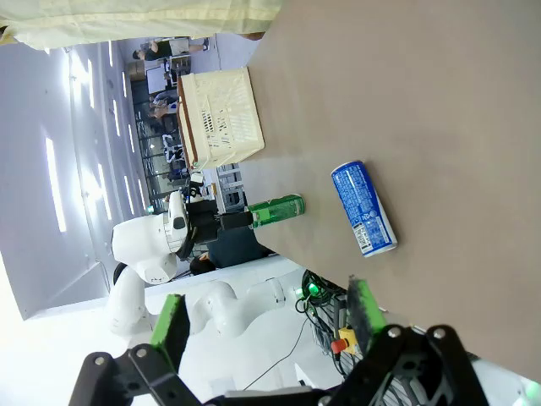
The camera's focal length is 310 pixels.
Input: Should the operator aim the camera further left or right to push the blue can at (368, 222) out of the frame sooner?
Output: left
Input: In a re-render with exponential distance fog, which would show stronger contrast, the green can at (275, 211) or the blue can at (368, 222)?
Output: the blue can
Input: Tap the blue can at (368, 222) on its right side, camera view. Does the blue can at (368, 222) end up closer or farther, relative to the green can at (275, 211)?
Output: closer
